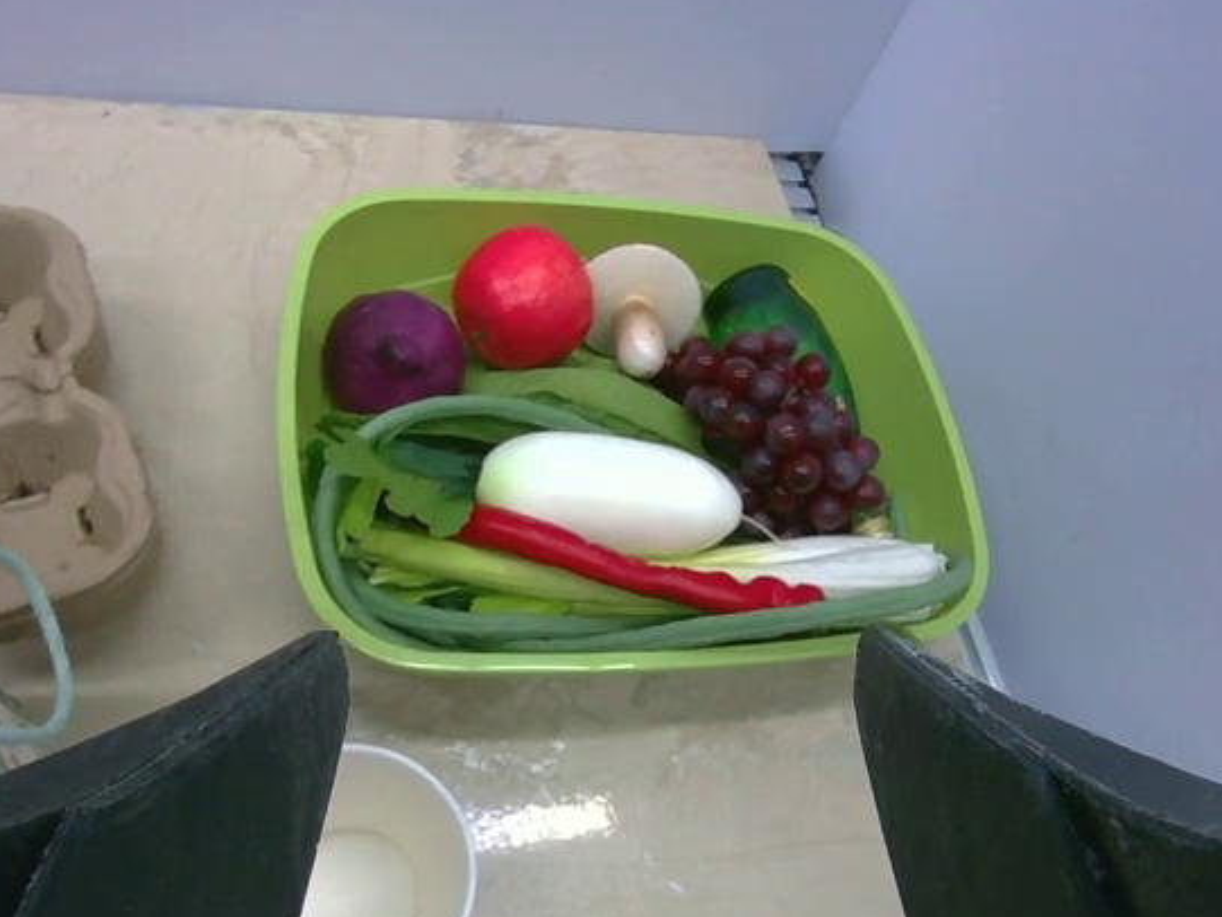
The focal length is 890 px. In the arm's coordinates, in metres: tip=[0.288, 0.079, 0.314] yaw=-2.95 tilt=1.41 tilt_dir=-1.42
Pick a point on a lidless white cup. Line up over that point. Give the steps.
Lidless white cup: pixel (391, 886)
Going straight down, the gripper lands at: (467, 909)
Gap right in the image ≈ -0.034 m
Gap up in the image ≈ 0.008 m
Image right, in the arm's axes = (cos(yaw), sin(yaw)) = (cos(-2.95), sin(-2.95)) = (-0.982, -0.190)
Image up, in the arm's axes = (-sin(yaw), cos(yaw)) = (0.190, -0.982)
Move = gap right · image right + gap up · image up = -0.034 · (-0.982, -0.190) + 0.008 · (0.190, -0.982) = (0.035, -0.001) m
Goal = tip + move = (0.288, 0.079) + (0.035, -0.001) = (0.323, 0.078) m
Length of the move = √(0.035² + (-0.001)²) = 0.035 m
Lined up before the move (within 0.02 m)? 0.035 ≥ 0.02, so no
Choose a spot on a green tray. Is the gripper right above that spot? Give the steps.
Green tray: pixel (387, 238)
Going straight down, the gripper lands at: (467, 909)
Gap right in the image ≈ -0.076 m
Gap up in the image ≈ 0.335 m
Image right, in the arm's axes = (cos(yaw), sin(yaw)) = (cos(-2.95), sin(-2.95)) = (-0.982, -0.190)
Image up, in the arm's axes = (-sin(yaw), cos(yaw)) = (0.190, -0.982)
Move = gap right · image right + gap up · image up = -0.076 · (-0.982, -0.190) + 0.335 · (0.190, -0.982) = (0.138, -0.315) m
Goal = tip + move = (0.288, 0.079) + (0.138, -0.315) = (0.426, -0.236) m
Length of the move = √(0.138² + (-0.315)²) = 0.344 m
Lined up (within 0.02 m)? 0.344 ≥ 0.02, so no
